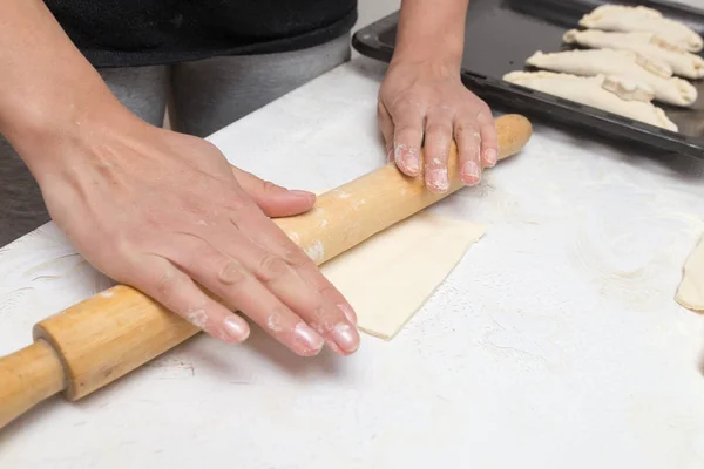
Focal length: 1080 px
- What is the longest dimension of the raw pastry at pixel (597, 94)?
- 13.0 cm
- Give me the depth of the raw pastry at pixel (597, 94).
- 78.4 cm
